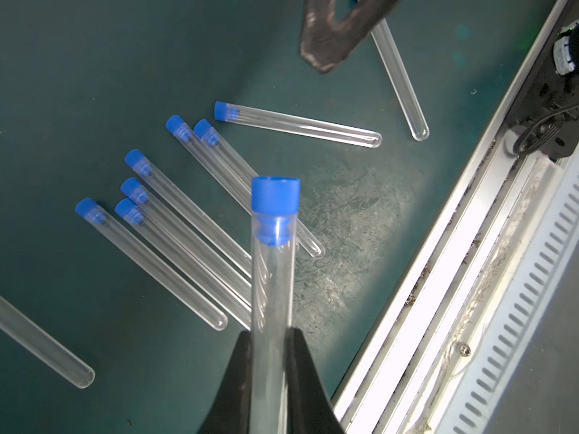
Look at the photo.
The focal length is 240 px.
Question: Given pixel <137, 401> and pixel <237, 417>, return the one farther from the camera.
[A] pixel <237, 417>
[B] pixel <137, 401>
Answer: B

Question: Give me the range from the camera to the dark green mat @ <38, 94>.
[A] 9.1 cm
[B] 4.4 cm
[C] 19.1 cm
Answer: C

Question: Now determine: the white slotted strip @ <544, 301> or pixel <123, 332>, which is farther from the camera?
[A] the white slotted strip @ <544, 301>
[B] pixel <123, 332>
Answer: A

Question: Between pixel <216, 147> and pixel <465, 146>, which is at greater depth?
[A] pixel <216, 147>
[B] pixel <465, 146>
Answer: B

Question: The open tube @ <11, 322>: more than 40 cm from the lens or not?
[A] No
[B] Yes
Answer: A

